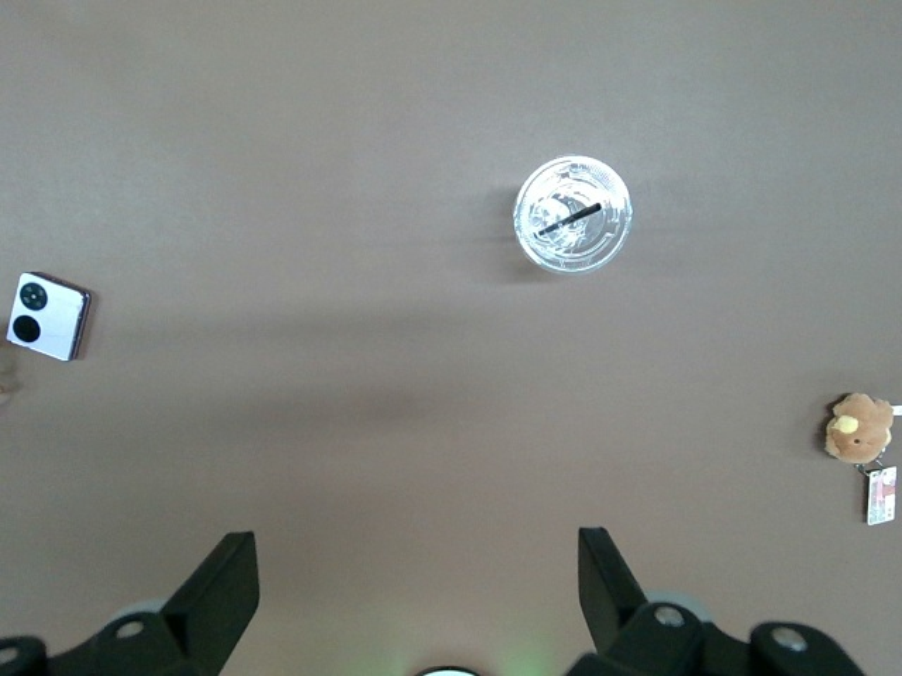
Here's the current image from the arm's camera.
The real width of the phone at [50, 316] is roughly 3.1 in.
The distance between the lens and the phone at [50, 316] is 24.2 in.
